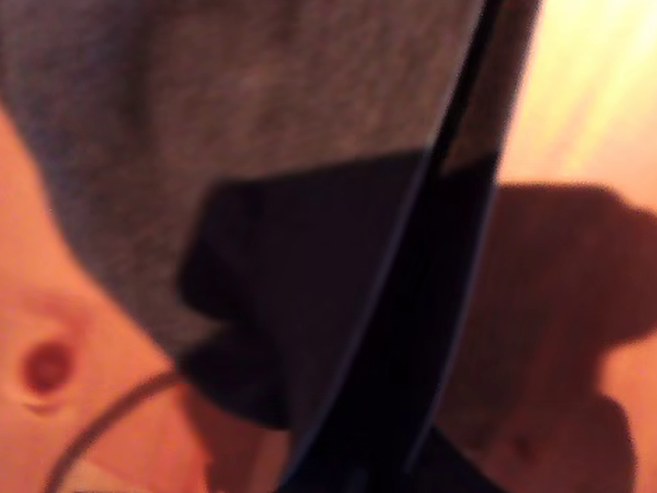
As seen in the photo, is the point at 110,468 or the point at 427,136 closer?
the point at 427,136

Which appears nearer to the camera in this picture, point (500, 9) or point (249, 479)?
point (500, 9)

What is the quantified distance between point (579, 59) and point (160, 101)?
3.04 inches

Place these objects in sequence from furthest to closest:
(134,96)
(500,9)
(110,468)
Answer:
(110,468), (134,96), (500,9)

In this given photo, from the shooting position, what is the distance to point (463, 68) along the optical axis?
0.110 m

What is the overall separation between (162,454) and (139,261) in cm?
4.9

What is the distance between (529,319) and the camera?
12.0 cm

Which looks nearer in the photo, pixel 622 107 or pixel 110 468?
pixel 622 107

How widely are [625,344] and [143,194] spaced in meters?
0.100

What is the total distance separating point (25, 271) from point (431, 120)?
9.8cm

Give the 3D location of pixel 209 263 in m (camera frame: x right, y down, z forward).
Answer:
(-0.025, 0.004, 0.135)

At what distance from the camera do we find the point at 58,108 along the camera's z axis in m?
0.133

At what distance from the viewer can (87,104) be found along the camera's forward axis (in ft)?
0.430

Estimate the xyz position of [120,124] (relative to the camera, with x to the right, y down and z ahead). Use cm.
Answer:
(-4.1, -2.4, 13.1)

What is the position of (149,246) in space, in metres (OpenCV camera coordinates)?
(-0.038, 0.000, 0.137)

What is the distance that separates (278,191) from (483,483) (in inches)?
2.65

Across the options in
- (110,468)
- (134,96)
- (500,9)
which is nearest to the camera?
(500,9)

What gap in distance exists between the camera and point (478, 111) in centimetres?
11.1

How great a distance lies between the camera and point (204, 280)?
0.446ft

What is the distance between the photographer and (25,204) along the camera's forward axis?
14.5cm

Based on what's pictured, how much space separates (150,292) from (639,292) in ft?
0.325

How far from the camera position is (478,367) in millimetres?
125

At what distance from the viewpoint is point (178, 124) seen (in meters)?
0.128
